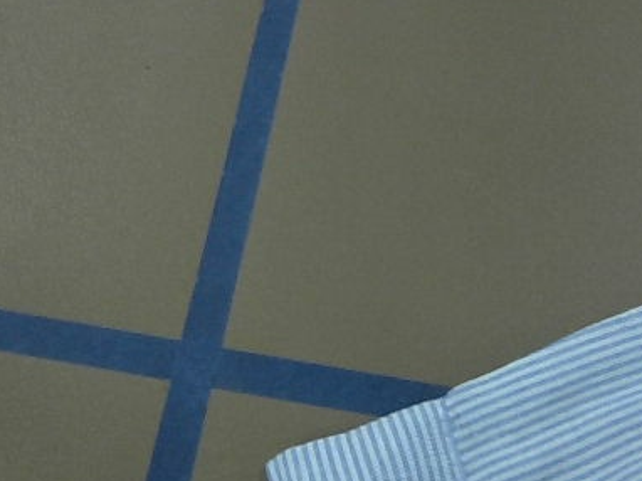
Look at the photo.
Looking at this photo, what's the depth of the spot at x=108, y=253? 19.5 cm.
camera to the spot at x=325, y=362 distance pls 18.4 cm.
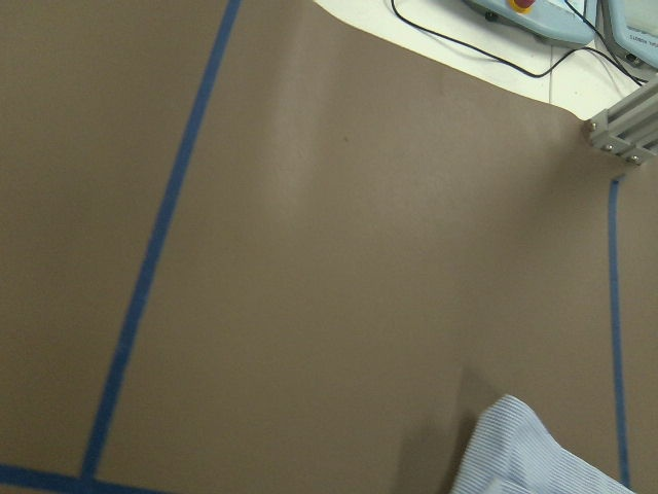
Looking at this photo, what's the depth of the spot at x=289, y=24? 42.3 cm.
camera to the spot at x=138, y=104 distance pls 36.2 cm.
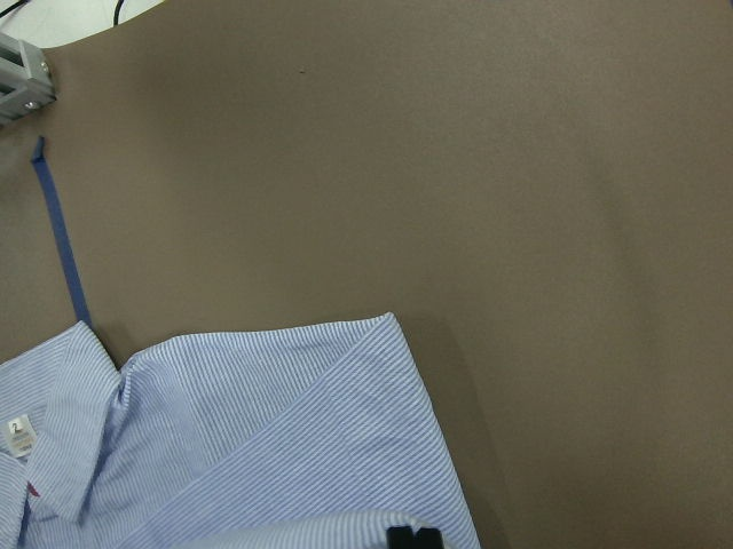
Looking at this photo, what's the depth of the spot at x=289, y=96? 30.6 cm.
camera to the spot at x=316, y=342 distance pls 29.5 cm.
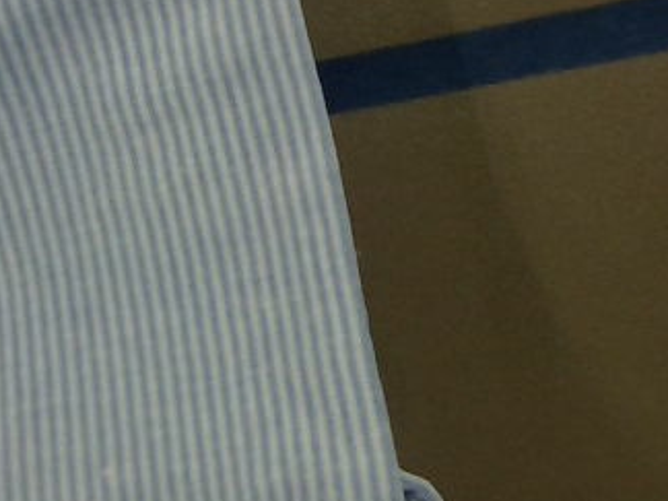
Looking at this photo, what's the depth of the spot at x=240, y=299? 16.5 cm.
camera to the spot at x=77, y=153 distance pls 16.6 cm.
